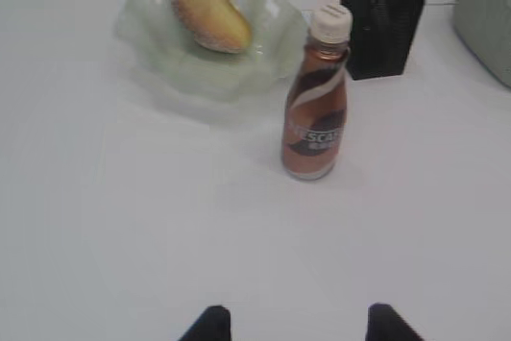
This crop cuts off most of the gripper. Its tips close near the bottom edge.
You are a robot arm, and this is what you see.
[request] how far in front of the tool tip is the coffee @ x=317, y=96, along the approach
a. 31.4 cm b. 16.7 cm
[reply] a
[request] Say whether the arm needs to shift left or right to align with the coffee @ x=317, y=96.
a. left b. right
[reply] b
